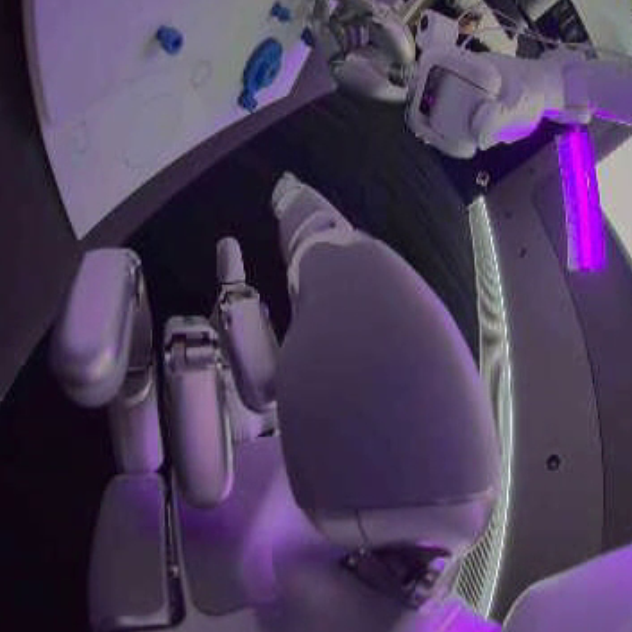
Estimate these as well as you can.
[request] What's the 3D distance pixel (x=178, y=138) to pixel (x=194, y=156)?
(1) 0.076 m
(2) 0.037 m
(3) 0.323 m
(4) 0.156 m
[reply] (1)
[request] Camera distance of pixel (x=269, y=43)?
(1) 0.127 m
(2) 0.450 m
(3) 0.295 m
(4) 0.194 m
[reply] (4)
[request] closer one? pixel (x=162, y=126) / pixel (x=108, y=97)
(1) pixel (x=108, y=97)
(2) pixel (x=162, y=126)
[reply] (1)
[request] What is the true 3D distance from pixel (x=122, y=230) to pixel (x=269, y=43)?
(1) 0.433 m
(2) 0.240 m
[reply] (2)
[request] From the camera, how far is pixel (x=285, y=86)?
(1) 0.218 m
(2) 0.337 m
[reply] (2)
